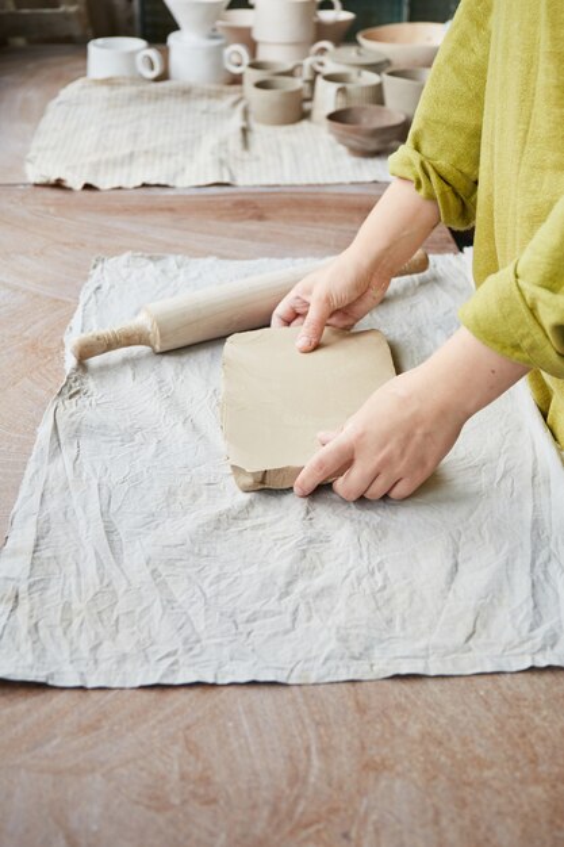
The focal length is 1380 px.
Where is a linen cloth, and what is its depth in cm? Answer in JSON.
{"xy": [179, 141], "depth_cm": 198.1}
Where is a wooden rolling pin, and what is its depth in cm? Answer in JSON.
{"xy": [208, 313], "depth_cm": 152.1}
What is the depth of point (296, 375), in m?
1.451
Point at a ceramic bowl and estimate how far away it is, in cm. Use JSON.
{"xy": [405, 42], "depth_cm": 234.5}
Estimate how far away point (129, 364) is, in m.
1.502
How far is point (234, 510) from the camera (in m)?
1.339
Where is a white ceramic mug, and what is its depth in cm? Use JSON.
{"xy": [204, 58], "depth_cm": 217.8}
